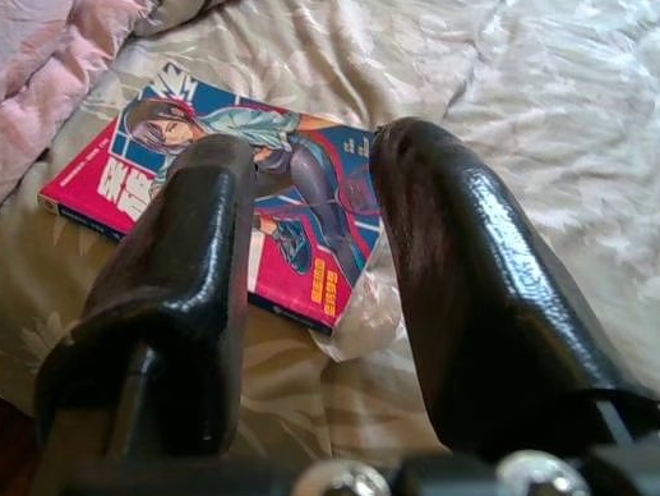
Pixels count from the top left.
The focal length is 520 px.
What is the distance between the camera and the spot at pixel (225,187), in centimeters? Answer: 7.5
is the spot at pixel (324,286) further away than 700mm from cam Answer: nope
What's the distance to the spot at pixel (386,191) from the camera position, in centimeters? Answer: 9.5
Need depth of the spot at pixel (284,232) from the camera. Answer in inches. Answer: 12.7
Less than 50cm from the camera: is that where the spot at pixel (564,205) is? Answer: yep
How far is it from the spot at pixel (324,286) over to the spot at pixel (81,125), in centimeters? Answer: 22.8
